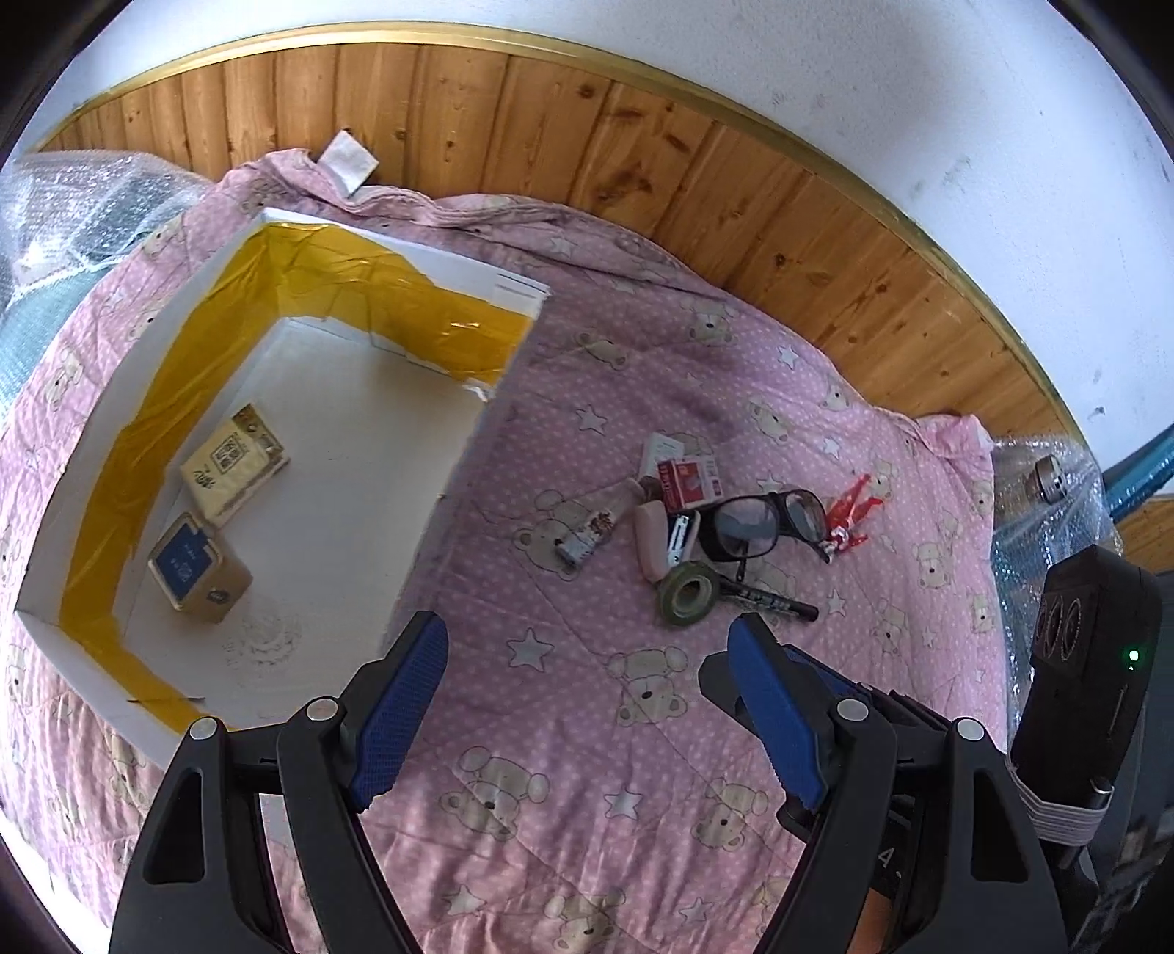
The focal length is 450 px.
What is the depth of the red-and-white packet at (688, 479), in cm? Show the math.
Actual span ≈ 3.9 cm
Edge pixels: (682, 457), (696, 508)
Span in the image = sqrt((696 - 682)^2 + (508 - 457)^2) = 53 px
Distance = focal length * actual span / span in the image = 450 * 3.9 / 53 = 33.1 cm
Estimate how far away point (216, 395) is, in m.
0.25
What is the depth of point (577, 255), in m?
0.40
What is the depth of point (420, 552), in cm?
16.4
